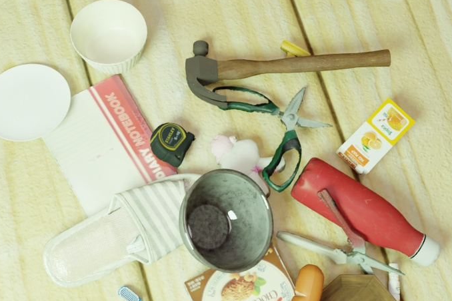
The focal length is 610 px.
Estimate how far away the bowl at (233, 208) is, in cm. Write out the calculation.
Edge pixels: (225, 169), (225, 272)
True size across the line of sight: about 14.7 cm
Apparent size = 272 - 169 = 103 px
Depth = focal length * true size / apparent size = 610 * 14.7 / 103 = 87.1 cm
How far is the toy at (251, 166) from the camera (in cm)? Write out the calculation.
Edge pixels: (216, 135), (279, 172)
True size across the line of sight: about 11.3 cm
Apparent size = sqrt((279 - 216)^2 + (172 - 135)^2) = 73 px
Depth = focal length * true size / apparent size = 610 * 11.3 / 73 = 94.4 cm
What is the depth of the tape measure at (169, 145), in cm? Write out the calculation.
Edge pixels: (179, 125), (160, 160)
True size across the line of sight: about 6.1 cm
Apparent size = sqrt((179 - 160)^2 + (160 - 125)^2) = 40 px
Depth = focal length * true size / apparent size = 610 * 6.1 / 40 = 93.0 cm
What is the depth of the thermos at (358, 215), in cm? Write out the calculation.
Edge pixels: (300, 175), (437, 257)
True size across the line of sight: about 24.2 cm
Apparent size = sqrt((437 - 300)^2 + (257 - 175)^2) = 160 px
Depth = focal length * true size / apparent size = 610 * 24.2 / 160 = 92.3 cm
